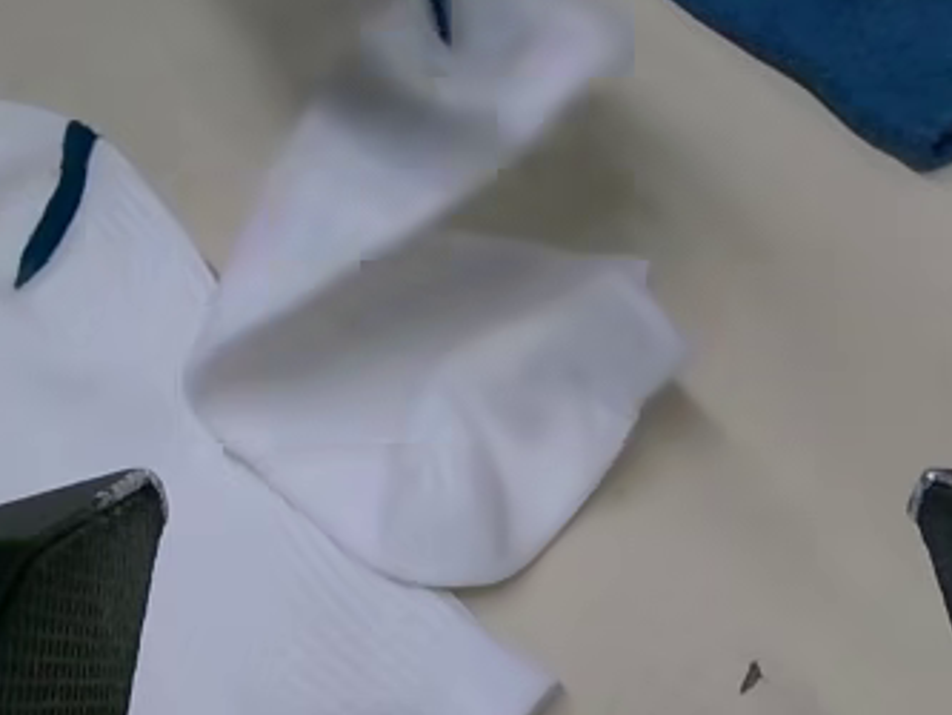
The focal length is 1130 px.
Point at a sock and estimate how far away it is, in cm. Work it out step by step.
Position in the image: (435, 390)
Endpoints: (287, 147), (651, 390)
Apparent span = √((651 - 287)² + (390 - 147)²) = 438 px
Actual span ≈ 10.3 cm
Distance from the camera = focal length · actual span / apparent span = 1130 · 10.3 / 438 = 26.6 cm
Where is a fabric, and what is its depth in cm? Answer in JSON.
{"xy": [944, 41], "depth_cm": 29.7}
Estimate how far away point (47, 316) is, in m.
0.270
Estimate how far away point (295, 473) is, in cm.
24.1
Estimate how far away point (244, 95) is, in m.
0.309
